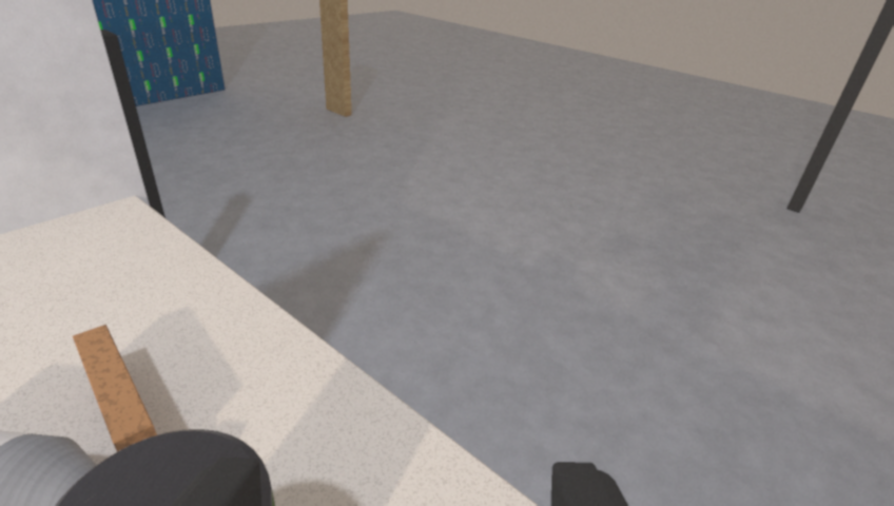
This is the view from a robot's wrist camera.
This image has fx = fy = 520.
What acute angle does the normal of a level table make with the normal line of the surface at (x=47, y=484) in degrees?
32 degrees.
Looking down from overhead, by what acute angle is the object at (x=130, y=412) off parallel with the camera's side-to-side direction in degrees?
49 degrees.
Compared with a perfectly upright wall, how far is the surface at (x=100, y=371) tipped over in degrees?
90 degrees.
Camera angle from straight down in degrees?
57 degrees.
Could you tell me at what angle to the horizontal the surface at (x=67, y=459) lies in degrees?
44 degrees.
